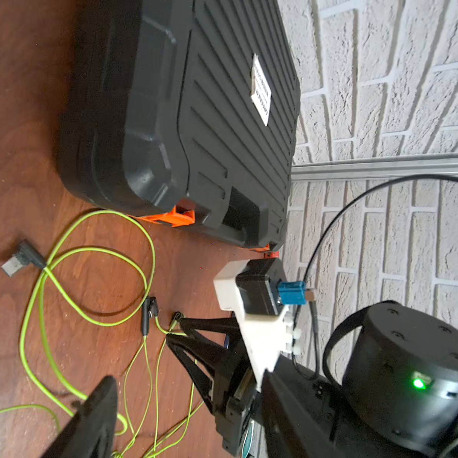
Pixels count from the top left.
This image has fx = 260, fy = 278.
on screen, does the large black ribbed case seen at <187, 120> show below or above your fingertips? above
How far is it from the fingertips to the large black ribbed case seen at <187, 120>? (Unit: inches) 6
